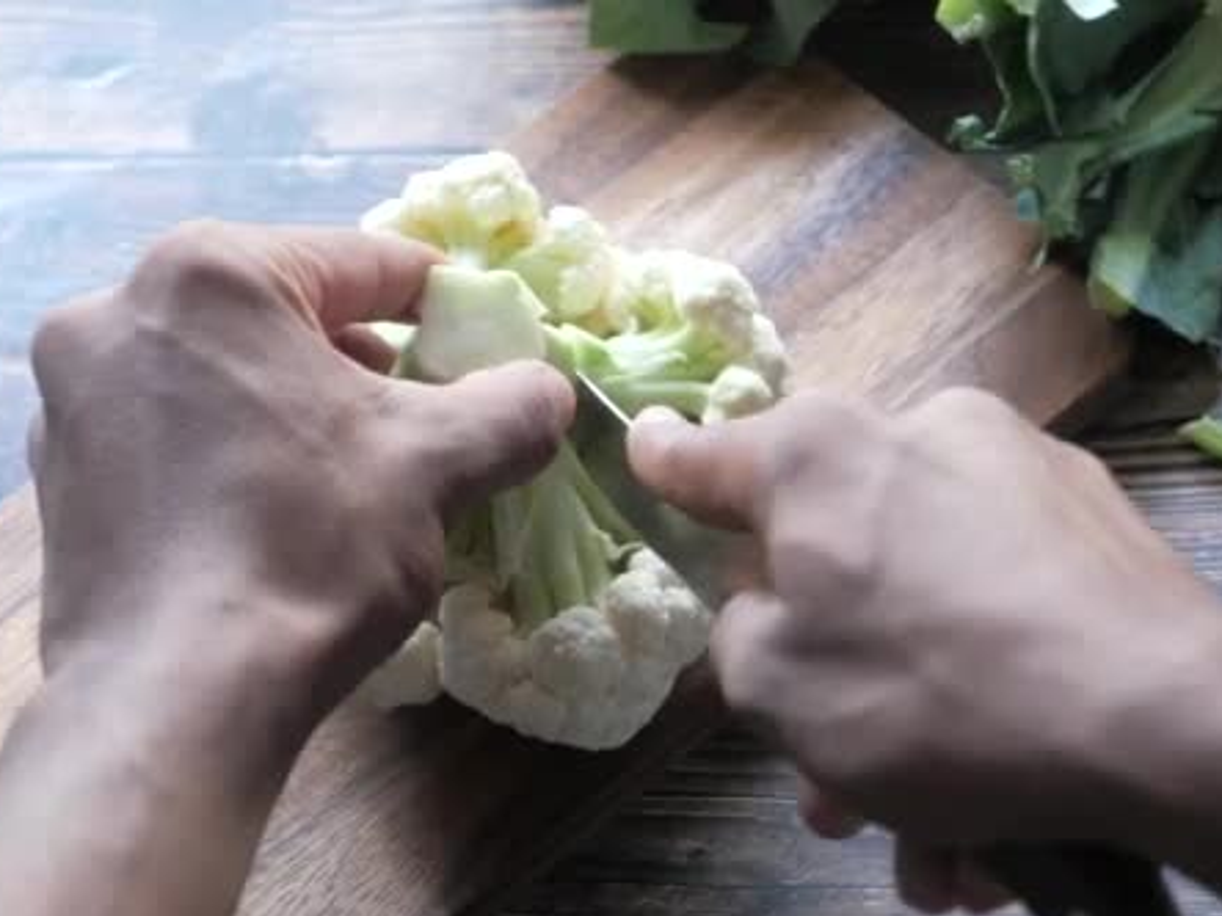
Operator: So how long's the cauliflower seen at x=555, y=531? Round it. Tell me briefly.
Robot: Measured end to end, the cauliflower seen at x=555, y=531 is approximately 15 centimetres.
